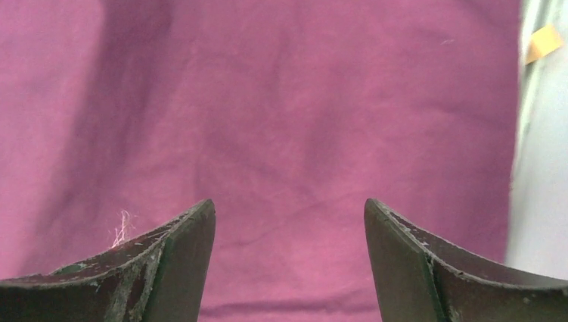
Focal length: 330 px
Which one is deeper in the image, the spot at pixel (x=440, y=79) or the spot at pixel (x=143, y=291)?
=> the spot at pixel (x=440, y=79)
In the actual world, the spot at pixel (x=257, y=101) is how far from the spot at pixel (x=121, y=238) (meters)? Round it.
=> 0.17 m
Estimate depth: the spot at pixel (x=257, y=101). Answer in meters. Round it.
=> 0.29 m
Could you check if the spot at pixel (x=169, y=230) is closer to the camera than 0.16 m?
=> yes
